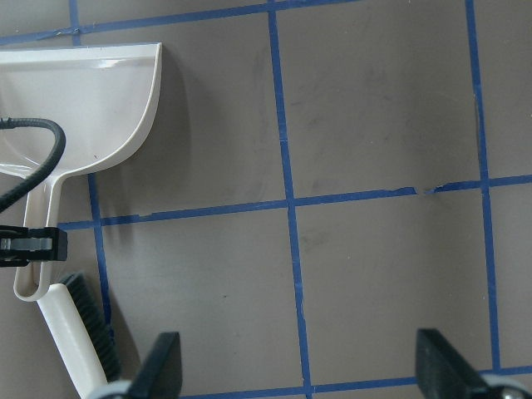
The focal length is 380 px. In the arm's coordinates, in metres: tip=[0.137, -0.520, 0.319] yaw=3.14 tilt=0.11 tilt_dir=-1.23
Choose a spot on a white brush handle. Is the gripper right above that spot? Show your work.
White brush handle: pixel (58, 307)
Spot straight below the gripper: (288, 248)
Error right in the picture ≈ -0.260 m
Error up in the picture ≈ -0.056 m
Picture right, in the arm's axes = (cos(yaw), sin(yaw)) = (cos(3.14), sin(3.14)) = (-1.000, 0.002)
Picture up, in the arm's axes = (-sin(yaw), cos(yaw)) = (-0.002, -1.000)
Move = error right * picture right + error up * picture up = -0.260 * (-1.000, 0.002) + (-0.056) * (-0.002, -1.000) = (0.260, 0.055) m
Goal = tip + move = (0.137, -0.520) + (0.260, 0.055) = (0.397, -0.465) m
Distance to move = sqrt(0.260^2 + 0.055^2) = 0.266 m
Lined up (within 0.02 m)? 0.266 >= 0.02, so no
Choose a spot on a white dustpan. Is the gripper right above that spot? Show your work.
White dustpan: pixel (98, 91)
Spot straight below the gripper: (288, 248)
Error right in the picture ≈ -0.227 m
Error up in the picture ≈ 0.197 m
Picture right, in the arm's axes = (cos(yaw), sin(yaw)) = (cos(3.14), sin(3.14)) = (-1.000, 0.002)
Picture up, in the arm's axes = (-sin(yaw), cos(yaw)) = (-0.002, -1.000)
Move = error right * picture right + error up * picture up = -0.227 * (-1.000, 0.002) + 0.197 * (-0.002, -1.000) = (0.227, -0.197) m
Goal = tip + move = (0.137, -0.520) + (0.227, -0.197) = (0.364, -0.717) m
Distance to move = sqrt(0.227^2 + (-0.197)^2) = 0.301 m
Lined up (within 0.02 m)? 0.301 >= 0.02, so no
